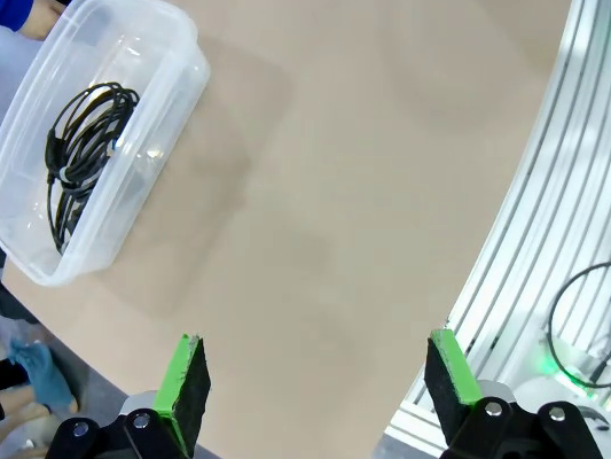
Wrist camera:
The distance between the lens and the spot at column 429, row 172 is 43 centimeters.
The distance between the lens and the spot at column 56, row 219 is 47 centimeters.
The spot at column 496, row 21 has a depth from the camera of 42 centimeters.
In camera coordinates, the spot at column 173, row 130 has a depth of 46 centimeters.
